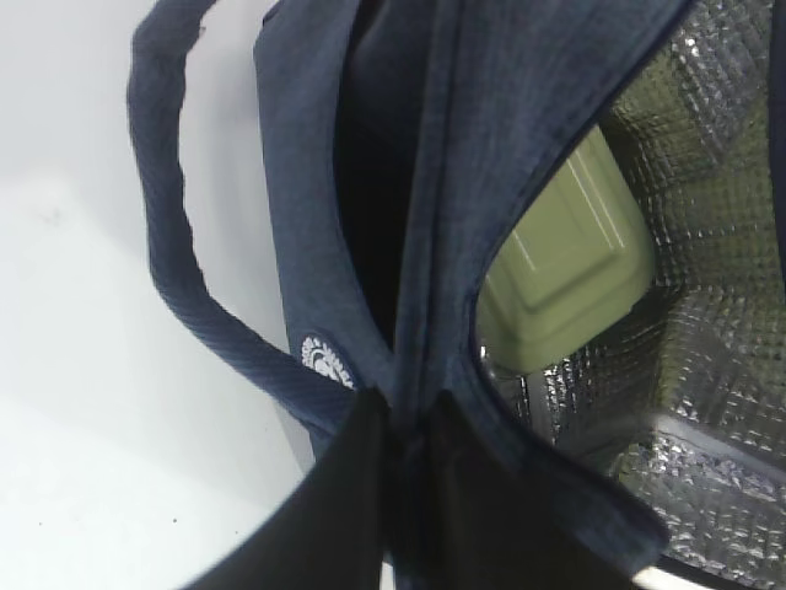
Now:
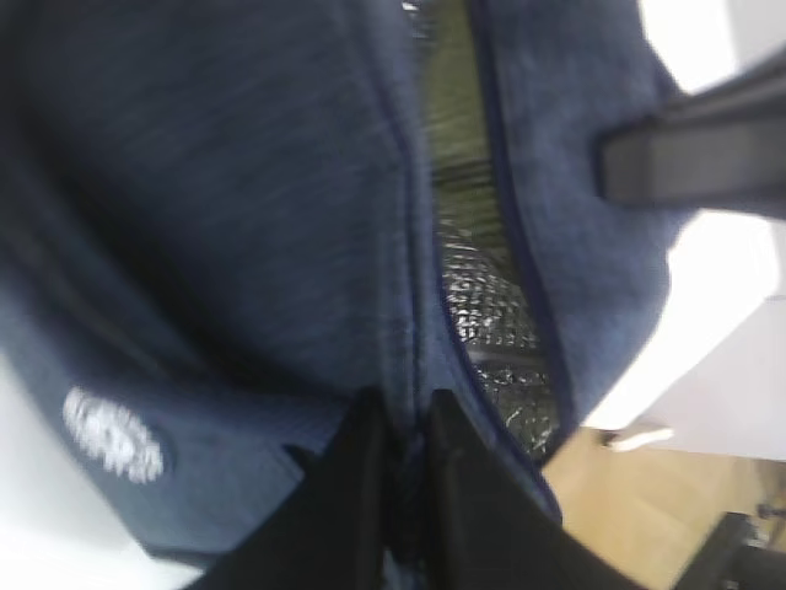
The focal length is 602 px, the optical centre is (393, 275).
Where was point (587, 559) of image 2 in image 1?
on the gripper
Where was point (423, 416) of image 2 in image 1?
on the gripper
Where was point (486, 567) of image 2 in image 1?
on the gripper
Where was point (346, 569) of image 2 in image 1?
on the gripper
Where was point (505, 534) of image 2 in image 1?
on the gripper
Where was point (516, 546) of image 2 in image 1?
on the gripper
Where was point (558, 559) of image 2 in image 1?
on the gripper
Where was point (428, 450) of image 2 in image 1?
on the gripper
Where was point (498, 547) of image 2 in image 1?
on the gripper
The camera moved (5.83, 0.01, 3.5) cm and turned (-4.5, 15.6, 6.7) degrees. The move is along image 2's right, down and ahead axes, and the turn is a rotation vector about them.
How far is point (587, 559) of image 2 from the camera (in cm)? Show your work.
Match in image 1: it moves with the camera, so can't triangulate
Estimated depth ≈ 6.6 cm
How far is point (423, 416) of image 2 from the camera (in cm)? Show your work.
Match in image 1: it moves with the camera, so can't triangulate
Estimated depth ≈ 10.5 cm
